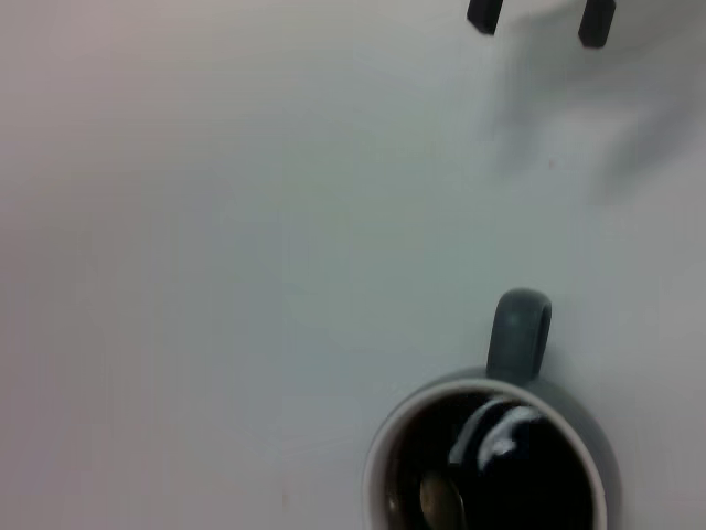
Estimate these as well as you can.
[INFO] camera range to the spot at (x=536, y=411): 232 mm
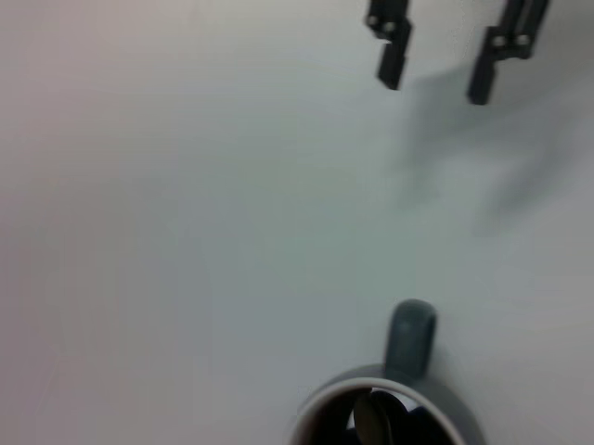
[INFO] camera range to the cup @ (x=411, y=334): 251 mm
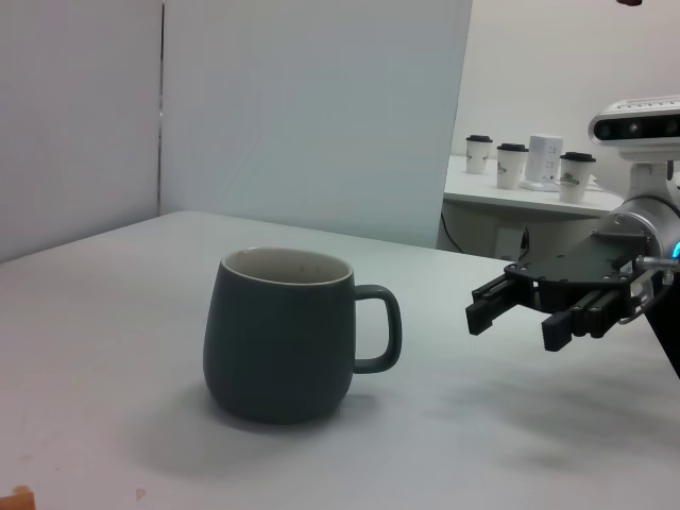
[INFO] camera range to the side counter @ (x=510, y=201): 1807 mm
